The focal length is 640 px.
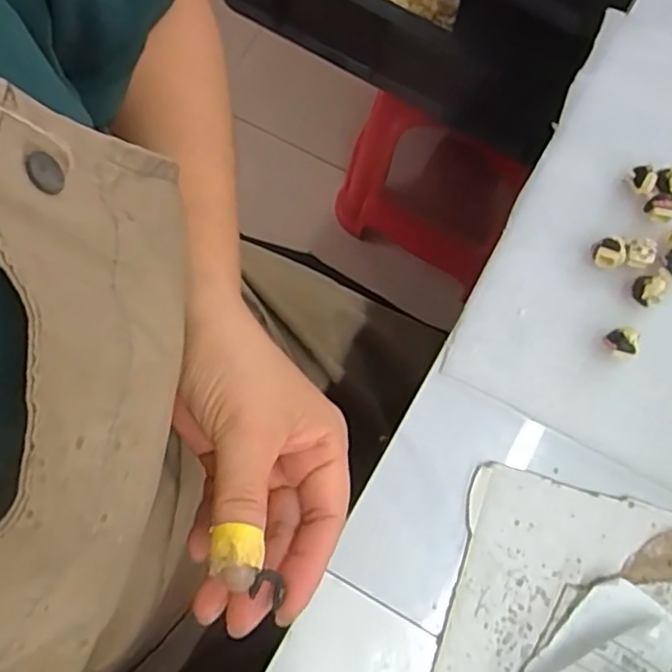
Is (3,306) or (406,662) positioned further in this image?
(406,662)

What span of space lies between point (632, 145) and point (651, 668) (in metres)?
0.266

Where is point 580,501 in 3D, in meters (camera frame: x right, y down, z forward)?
(0.119, 0.081, 0.311)

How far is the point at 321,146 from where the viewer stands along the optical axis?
1192mm

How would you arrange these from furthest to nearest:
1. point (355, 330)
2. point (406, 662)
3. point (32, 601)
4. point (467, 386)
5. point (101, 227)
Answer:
point (355, 330)
point (467, 386)
point (406, 662)
point (101, 227)
point (32, 601)

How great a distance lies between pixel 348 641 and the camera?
0.964 ft

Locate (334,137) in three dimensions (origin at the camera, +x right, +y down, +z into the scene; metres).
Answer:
(-0.003, -0.358, 1.171)

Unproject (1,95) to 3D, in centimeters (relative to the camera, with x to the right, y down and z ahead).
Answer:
(-9.3, -6.7, 18.1)

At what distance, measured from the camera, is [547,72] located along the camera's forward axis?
0.549m

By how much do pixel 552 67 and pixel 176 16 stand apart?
1.095 feet

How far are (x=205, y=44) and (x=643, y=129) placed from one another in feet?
0.808

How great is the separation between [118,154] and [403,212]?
887 mm

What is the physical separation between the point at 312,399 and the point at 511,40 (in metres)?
0.402

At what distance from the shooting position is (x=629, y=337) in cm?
31.3

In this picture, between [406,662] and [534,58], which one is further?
[534,58]

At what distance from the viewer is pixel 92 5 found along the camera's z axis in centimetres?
24.3

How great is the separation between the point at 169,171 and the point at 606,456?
24.4cm

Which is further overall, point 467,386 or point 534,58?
point 534,58

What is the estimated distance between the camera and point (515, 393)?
0.324 meters

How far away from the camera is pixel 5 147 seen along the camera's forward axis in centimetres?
18.3

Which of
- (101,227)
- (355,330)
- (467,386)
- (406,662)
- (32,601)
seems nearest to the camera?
(32,601)

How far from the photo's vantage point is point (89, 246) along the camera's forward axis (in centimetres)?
20.4

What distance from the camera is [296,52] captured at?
110.7cm
